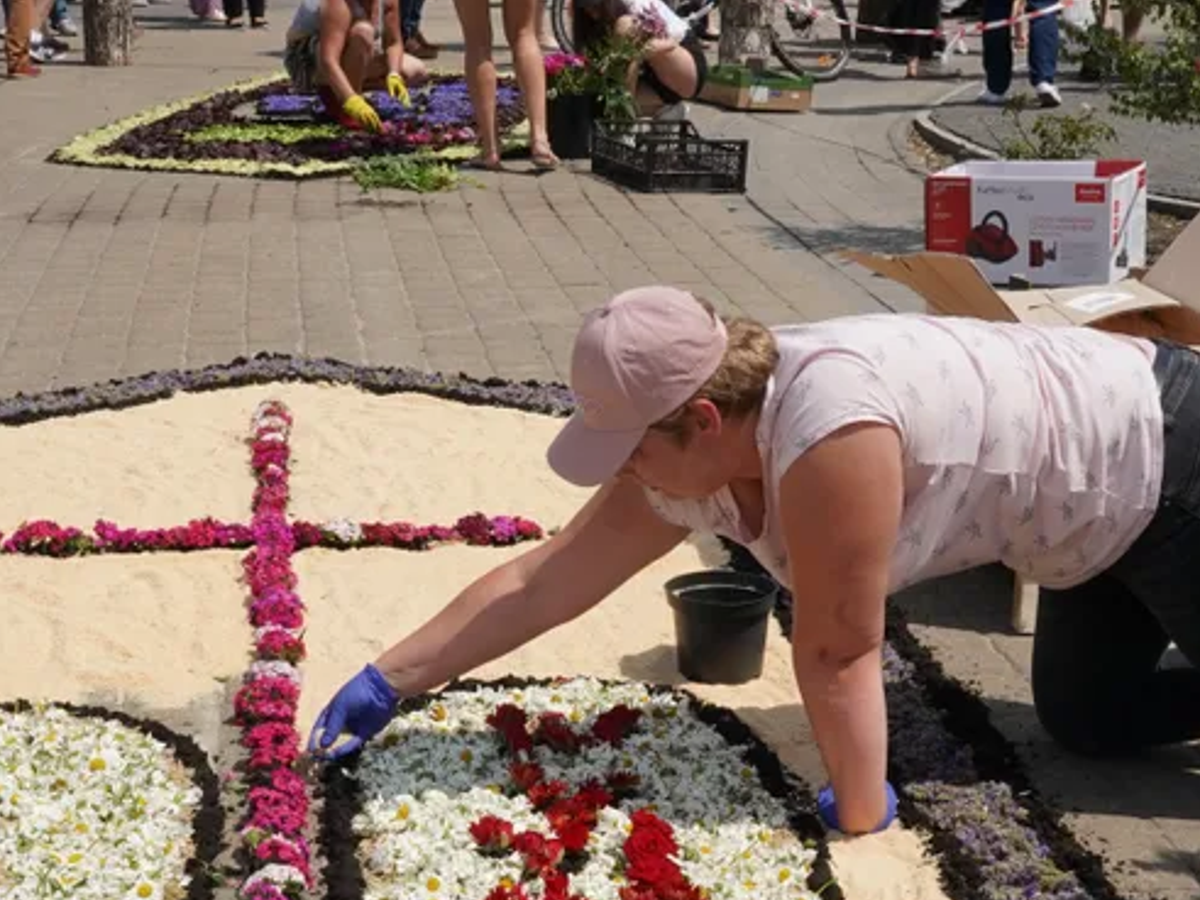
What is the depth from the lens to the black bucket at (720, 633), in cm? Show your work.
Edges: (719, 568), (719, 685)
Actual span parallel to the image plane ≈ 27.5 cm
Span in pixels = 685 - 568 = 117 px
Focal length ≈ 2140 px
Distance = focal length × actual span / span in pixels = 2140 × 27.5 / 117 = 503.0 cm
